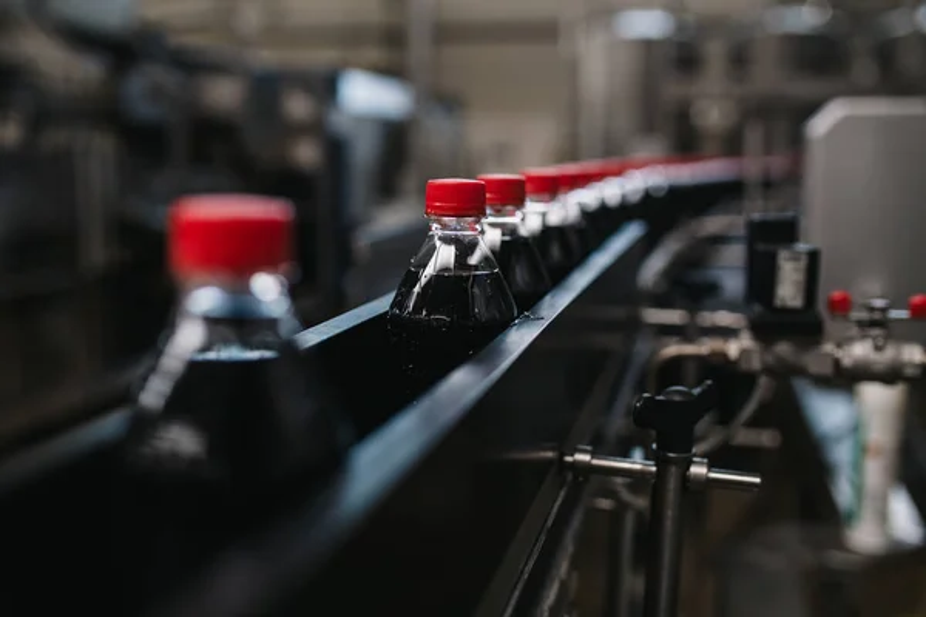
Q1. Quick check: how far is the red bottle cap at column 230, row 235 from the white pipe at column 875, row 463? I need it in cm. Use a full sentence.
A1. Taking depth into account, the red bottle cap at column 230, row 235 and the white pipe at column 875, row 463 are 87.1cm apart.

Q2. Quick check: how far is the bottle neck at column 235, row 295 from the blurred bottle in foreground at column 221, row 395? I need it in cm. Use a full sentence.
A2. Taking depth into account, the bottle neck at column 235, row 295 and the blurred bottle in foreground at column 221, row 395 are 2.9cm apart.

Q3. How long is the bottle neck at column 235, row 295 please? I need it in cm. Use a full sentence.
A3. The real-world length of the bottle neck at column 235, row 295 comes to approximately 2.7cm.

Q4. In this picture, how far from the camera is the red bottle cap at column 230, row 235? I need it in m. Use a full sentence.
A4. In this image, the depth of the red bottle cap at column 230, row 235 is roughly 0.358m.

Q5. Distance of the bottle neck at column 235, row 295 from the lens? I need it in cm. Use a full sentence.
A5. The bottle neck at column 235, row 295 lies at roughly 38.1cm from the camera.

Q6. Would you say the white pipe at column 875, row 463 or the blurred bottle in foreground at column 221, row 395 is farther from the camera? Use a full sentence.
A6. Seen from the camera, of the white pipe at column 875, row 463 and the blurred bottle in foreground at column 221, row 395 the further one is the white pipe.

